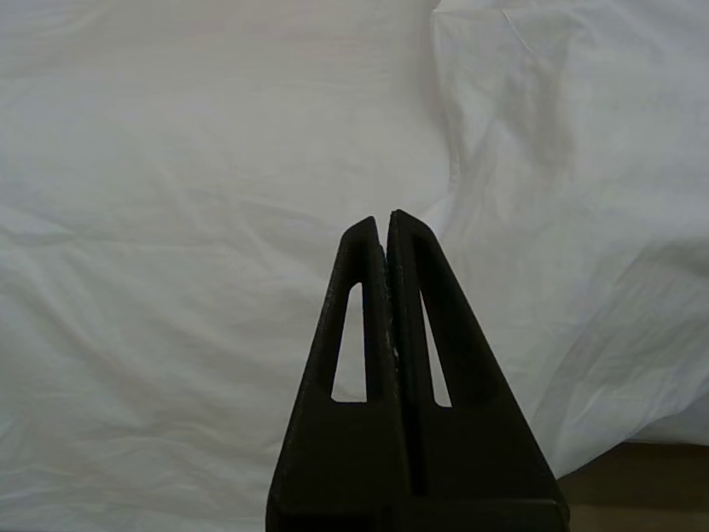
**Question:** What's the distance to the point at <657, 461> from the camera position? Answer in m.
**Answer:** Depth: 0.538 m.

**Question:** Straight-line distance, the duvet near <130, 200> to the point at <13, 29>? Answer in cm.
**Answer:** It's about 29.7 cm.

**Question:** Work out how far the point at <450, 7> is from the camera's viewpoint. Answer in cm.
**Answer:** 46.2 cm from the camera.

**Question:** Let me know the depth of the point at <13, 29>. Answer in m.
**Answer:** The depth is 0.552 m.

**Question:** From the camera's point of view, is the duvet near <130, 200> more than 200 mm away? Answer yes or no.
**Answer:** yes

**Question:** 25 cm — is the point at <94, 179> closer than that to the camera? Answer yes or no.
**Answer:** no

